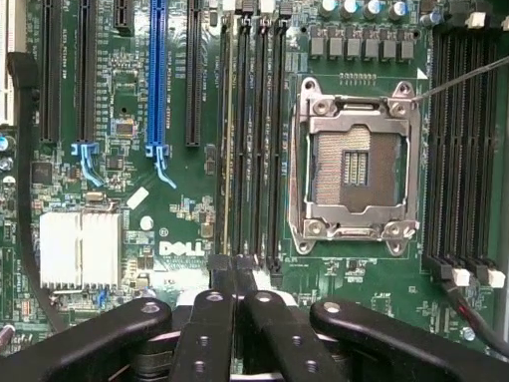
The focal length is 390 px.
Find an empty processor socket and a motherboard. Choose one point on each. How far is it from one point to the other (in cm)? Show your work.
Empty processor socket: at (352, 168), depth ≈ 23.0 cm
Motherboard: at (141, 203), depth ≈ 23.0 cm
Offset across the image ≈ 12.5 cm
Depth offset = 23.0 − 23.0 = 0.0 cm
Distance = √(offset across the image² + depth offset²) = √(12.5² + 0.0²) = 12.5 cm
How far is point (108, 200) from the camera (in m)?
0.23
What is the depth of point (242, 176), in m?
0.23
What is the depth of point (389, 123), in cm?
22.5
